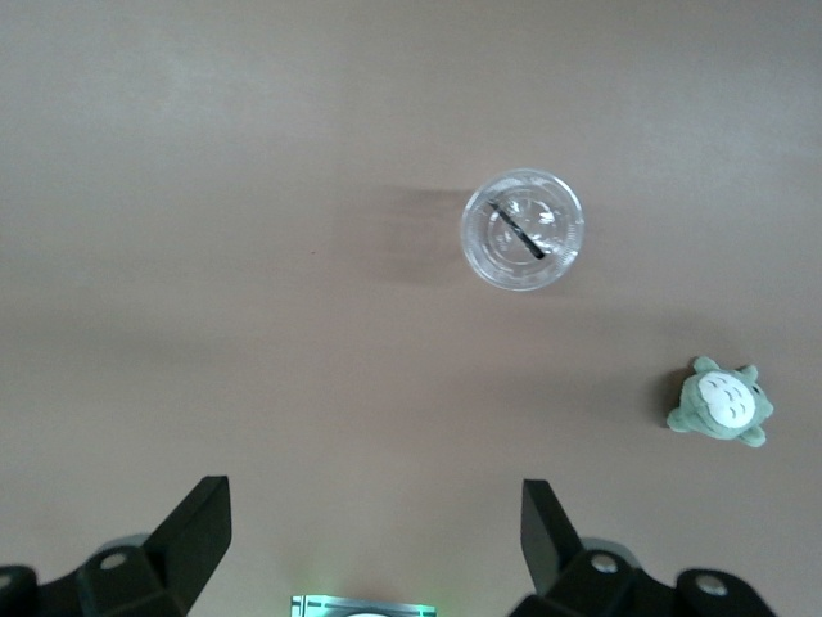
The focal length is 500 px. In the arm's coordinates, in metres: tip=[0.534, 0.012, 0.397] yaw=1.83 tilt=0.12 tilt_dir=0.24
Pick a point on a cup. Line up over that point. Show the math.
Cup: pixel (522, 230)
Spot straight below the gripper: (401, 280)
Gap right in the picture ≈ 0.102 m
Gap up in the picture ≈ 0.065 m
Picture right, in the arm's axes = (cos(yaw), sin(yaw)) = (cos(1.83), sin(1.83)) = (-0.256, 0.967)
Picture up, in the arm's axes = (-sin(yaw), cos(yaw)) = (-0.967, -0.256)
Move = gap right * picture right + gap up * picture up = 0.102 * (-0.256, 0.967) + 0.065 * (-0.967, -0.256) = (-0.089, 0.082) m
Target = tip + move = (0.534, 0.012) + (-0.089, 0.082) = (0.445, 0.094) m
Distance to move = sqrt((-0.089)^2 + 0.082^2) = 0.121 m
Already lined up (within 0.02 m)? 0.121 >= 0.02, so no
